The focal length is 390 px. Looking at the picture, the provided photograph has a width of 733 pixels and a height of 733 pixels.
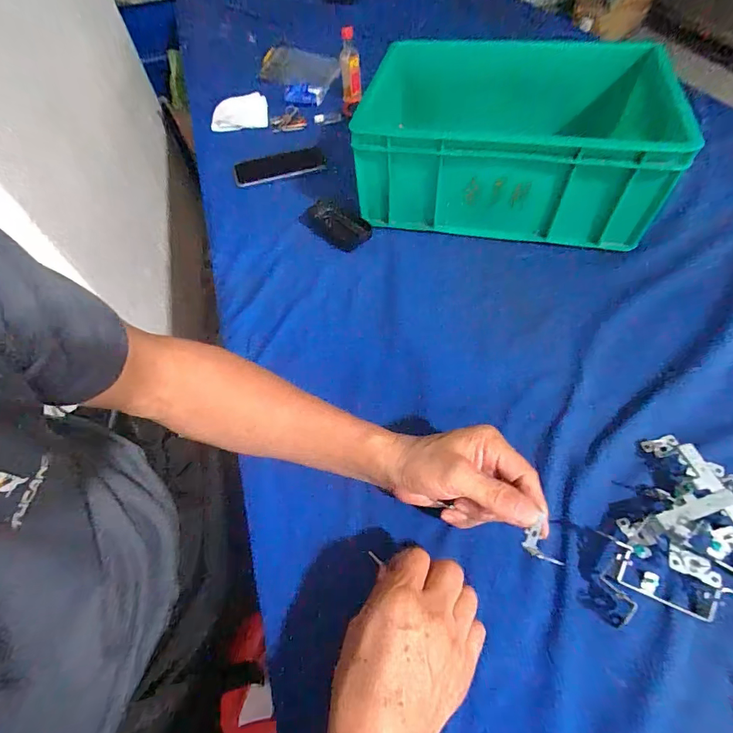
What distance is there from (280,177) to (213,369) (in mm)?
466

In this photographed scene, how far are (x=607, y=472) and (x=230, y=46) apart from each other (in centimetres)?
134.5

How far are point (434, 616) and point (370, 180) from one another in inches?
20.65

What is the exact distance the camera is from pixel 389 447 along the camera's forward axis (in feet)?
1.103

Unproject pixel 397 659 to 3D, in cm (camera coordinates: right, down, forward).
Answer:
(1.9, 18.1, 24.3)

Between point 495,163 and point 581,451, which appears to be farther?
point 495,163

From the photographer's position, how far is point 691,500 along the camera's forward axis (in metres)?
0.330

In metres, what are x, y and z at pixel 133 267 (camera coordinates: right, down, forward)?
(-0.603, -0.257, 1.021)

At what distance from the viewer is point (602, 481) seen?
37.7 centimetres

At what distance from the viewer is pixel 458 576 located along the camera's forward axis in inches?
11.91

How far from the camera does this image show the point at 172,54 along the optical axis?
3.708 feet

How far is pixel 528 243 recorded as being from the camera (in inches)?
22.29

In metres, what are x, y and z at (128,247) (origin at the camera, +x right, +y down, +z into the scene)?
(-0.615, -0.308, 1.018)

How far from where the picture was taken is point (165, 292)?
1.065 metres

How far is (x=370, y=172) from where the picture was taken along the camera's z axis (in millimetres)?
546

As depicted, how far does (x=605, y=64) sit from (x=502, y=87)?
0.513 feet

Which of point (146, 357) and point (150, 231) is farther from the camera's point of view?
point (150, 231)

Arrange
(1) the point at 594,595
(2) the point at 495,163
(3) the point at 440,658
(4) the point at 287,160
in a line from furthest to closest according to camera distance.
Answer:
(4) the point at 287,160 > (2) the point at 495,163 > (1) the point at 594,595 > (3) the point at 440,658

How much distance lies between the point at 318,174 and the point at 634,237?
1.623 feet

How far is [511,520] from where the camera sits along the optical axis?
0.935ft

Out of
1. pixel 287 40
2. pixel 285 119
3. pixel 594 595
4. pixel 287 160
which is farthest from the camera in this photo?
pixel 287 40

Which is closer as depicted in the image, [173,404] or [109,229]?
[173,404]

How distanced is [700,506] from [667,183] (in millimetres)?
382
